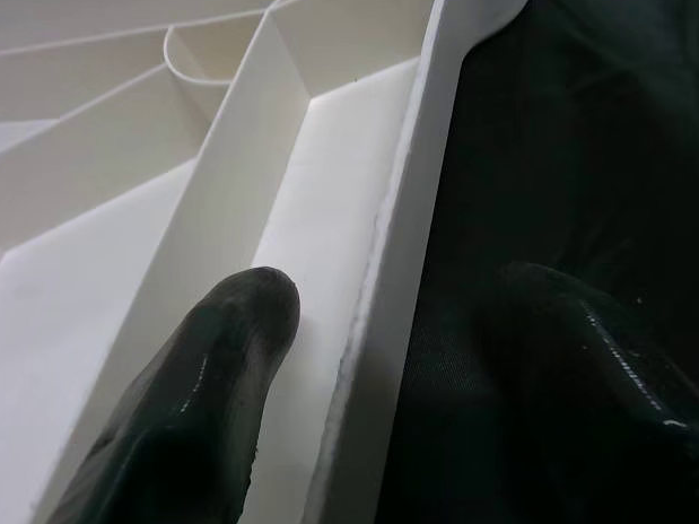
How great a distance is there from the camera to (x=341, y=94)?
0.599ft

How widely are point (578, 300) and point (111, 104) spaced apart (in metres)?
0.17

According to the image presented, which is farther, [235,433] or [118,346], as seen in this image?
[118,346]

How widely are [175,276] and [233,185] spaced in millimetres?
40

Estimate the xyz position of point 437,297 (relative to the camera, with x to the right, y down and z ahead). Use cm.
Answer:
(2.3, 0.9, 11.8)

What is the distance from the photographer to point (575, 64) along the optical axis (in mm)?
148

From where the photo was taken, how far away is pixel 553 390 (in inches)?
2.80

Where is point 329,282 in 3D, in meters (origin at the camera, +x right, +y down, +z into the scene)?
(-0.006, 0.006, 0.137)

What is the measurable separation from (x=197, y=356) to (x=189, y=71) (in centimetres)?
14.8

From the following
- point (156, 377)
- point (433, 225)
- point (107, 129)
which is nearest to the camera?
point (156, 377)

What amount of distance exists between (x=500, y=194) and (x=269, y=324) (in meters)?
0.08

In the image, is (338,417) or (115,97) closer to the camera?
(338,417)

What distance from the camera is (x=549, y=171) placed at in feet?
0.42

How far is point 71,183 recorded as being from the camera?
193mm

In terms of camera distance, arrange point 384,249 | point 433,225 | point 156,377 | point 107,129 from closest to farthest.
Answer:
point 156,377 < point 384,249 < point 433,225 < point 107,129

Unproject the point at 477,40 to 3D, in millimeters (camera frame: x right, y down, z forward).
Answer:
(44, -77, 158)

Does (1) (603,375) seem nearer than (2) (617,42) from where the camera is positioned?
Yes

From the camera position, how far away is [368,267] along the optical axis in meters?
0.09

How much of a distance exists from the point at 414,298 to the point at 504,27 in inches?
4.61

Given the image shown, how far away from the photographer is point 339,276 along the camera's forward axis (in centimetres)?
13.7

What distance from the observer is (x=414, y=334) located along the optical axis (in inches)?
4.47

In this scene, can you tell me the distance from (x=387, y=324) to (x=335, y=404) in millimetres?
21

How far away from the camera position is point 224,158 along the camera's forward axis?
14.0 centimetres
